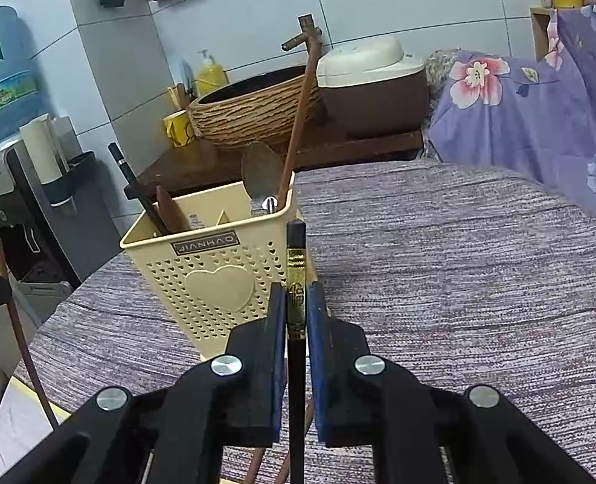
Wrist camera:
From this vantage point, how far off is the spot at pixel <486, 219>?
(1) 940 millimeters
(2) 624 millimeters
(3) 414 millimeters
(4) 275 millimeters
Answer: 3
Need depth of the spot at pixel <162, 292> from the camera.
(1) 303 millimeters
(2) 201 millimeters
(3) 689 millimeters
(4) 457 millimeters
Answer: 1
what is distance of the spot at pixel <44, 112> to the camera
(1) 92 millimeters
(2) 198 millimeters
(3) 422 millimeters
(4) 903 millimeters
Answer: 4
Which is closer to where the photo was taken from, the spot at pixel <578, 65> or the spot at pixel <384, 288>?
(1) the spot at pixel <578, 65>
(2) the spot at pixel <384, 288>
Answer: 2
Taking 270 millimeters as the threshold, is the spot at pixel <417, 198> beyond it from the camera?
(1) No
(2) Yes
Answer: 2
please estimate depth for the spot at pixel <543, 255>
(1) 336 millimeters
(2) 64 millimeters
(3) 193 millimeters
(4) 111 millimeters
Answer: 1
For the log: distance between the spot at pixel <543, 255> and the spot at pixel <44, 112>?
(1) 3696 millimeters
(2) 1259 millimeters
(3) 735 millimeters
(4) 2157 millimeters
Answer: 2
